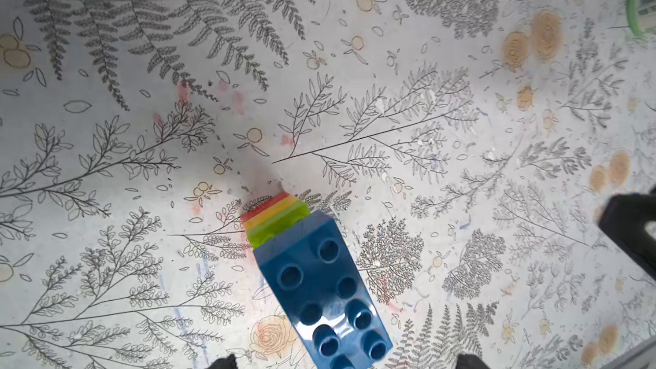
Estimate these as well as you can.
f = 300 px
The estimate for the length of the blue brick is 6.2cm.
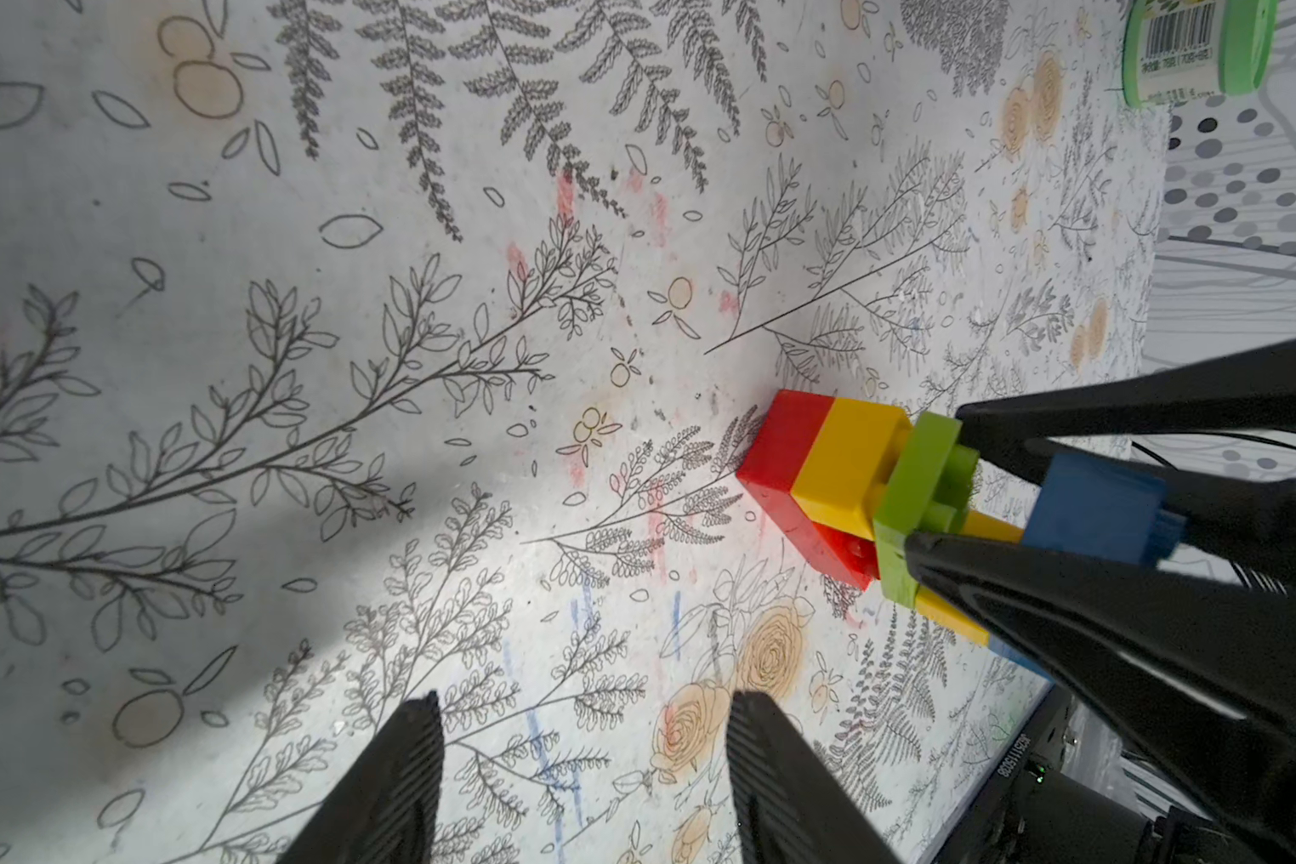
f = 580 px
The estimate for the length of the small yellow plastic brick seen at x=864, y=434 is 3.4cm.
